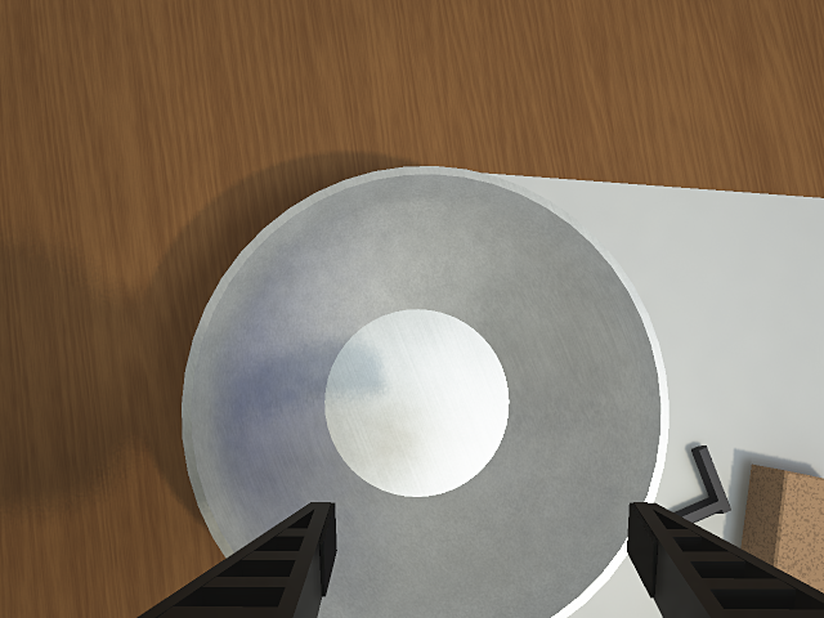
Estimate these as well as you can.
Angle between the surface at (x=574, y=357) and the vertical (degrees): 47
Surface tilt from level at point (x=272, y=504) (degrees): 45
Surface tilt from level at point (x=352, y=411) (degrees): 0
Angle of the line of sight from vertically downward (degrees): 10
